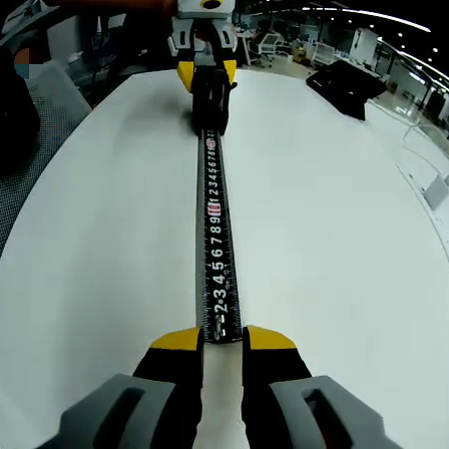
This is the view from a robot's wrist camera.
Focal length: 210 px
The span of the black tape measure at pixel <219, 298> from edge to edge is 0.024 meters.
